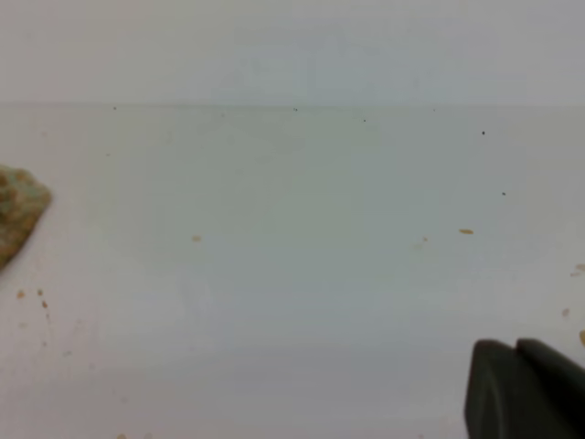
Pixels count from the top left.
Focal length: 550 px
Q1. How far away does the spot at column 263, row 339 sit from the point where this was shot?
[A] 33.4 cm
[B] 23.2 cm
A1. [A] 33.4 cm

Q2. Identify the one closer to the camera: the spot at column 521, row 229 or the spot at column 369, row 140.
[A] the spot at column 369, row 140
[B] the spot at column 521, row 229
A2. [B] the spot at column 521, row 229

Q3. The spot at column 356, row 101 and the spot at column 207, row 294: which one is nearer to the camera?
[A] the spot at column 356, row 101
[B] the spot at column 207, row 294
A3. [B] the spot at column 207, row 294

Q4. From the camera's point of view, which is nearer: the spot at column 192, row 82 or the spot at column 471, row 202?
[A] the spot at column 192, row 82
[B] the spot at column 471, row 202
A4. [B] the spot at column 471, row 202

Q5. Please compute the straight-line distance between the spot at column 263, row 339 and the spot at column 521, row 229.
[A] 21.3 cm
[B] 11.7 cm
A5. [A] 21.3 cm

